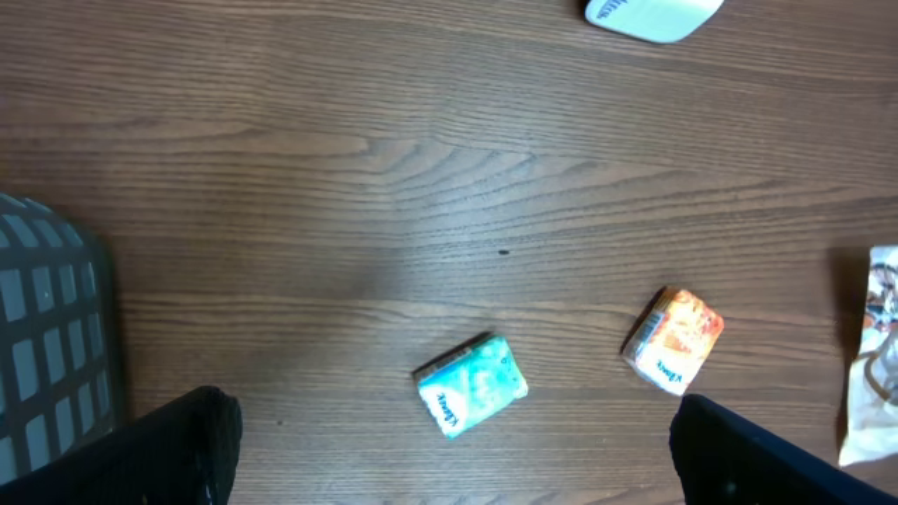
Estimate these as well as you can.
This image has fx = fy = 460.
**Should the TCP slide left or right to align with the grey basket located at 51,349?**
left

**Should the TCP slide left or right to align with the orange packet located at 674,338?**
right

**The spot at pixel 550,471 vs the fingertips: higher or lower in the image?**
lower

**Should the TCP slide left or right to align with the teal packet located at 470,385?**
right

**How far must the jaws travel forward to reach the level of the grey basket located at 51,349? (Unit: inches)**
4.3 in

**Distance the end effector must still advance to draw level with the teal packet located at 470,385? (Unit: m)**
0.193 m

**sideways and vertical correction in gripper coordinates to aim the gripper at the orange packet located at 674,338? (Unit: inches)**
right 7.1 in, down 6.0 in

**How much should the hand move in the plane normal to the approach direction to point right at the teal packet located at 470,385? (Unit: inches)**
right 0.6 in, down 6.5 in

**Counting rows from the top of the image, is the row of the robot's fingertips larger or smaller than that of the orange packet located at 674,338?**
larger

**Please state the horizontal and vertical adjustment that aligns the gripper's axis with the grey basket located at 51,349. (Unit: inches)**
left 7.9 in, down 2.8 in

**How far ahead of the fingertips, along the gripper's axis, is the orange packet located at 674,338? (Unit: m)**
0.230 m

